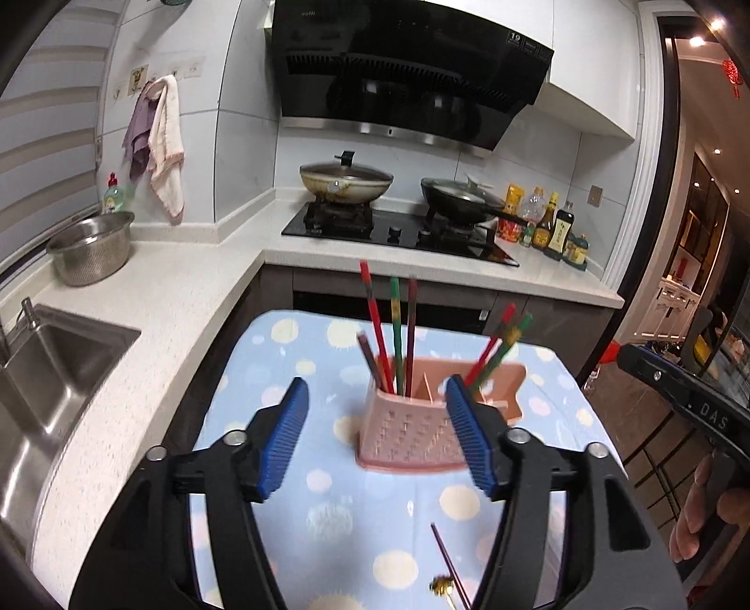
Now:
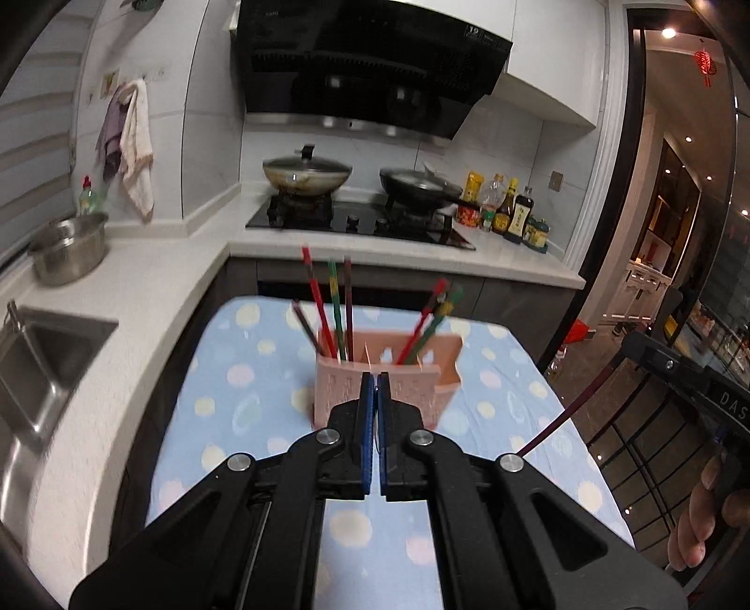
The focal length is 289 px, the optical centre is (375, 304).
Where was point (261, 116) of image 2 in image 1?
[297, 119]
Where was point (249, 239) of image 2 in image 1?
[285, 247]
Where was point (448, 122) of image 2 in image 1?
[488, 132]
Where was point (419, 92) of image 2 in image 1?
[458, 100]
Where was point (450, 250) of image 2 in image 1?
[493, 266]
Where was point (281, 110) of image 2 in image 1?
[318, 114]
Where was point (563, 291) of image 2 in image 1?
[602, 310]
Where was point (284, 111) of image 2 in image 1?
[320, 116]
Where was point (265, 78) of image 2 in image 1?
[301, 81]
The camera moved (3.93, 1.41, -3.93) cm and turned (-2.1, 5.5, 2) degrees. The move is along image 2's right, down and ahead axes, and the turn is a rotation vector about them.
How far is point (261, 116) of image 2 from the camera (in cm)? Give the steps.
Same point in image 1: (297, 119)
Lens distortion: too large to triangulate
Depth ≈ 93.3 cm
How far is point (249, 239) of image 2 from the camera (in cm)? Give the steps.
Same point in image 1: (285, 247)
Lens distortion: too large to triangulate
Depth ≈ 71.6 cm
